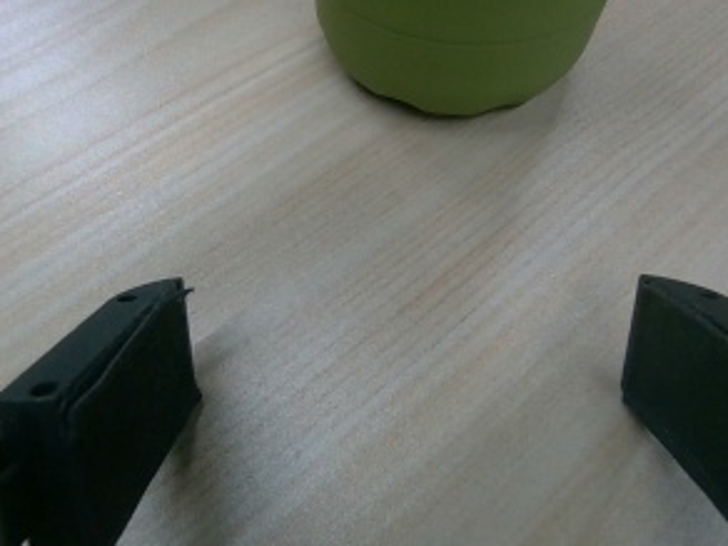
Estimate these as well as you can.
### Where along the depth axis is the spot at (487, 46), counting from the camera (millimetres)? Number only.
112

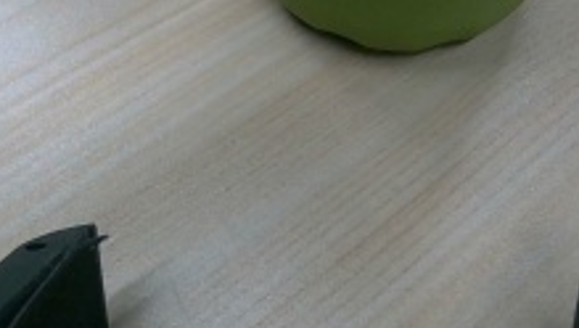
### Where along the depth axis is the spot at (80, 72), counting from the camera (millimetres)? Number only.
134

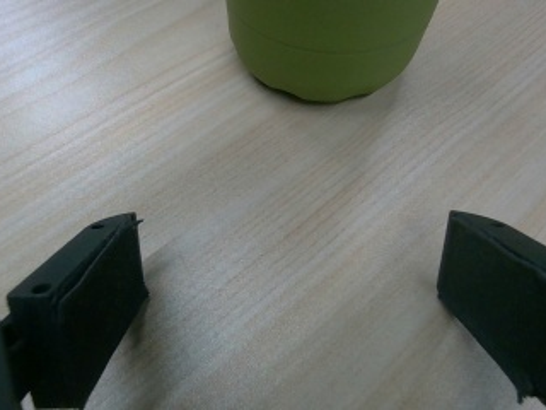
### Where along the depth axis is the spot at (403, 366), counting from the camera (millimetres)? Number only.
94

